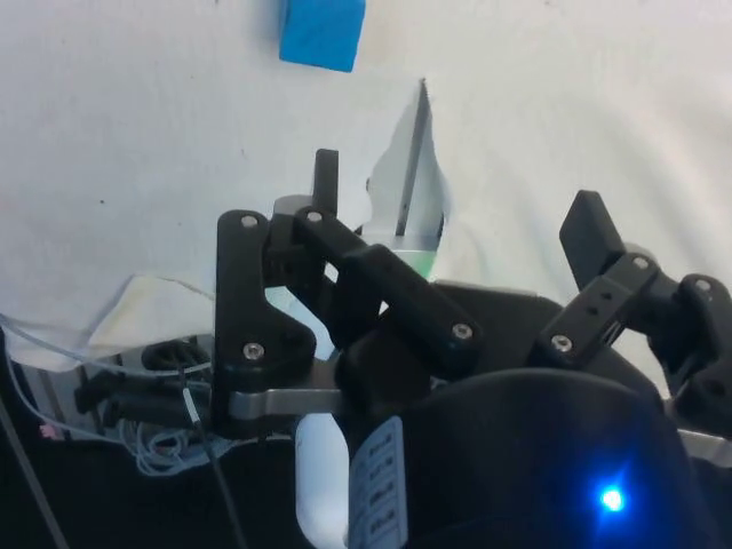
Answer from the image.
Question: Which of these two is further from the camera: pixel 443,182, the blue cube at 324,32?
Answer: Pixel 443,182

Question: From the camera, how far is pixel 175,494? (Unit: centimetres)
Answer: Approximately 87.2 cm

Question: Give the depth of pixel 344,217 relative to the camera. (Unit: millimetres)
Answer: Approximately 608 mm

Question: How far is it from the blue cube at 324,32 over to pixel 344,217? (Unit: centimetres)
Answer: Approximately 19.3 cm

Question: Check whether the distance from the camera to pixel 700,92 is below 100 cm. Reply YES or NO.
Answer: YES

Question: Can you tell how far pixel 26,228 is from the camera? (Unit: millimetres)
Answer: Approximately 607 mm

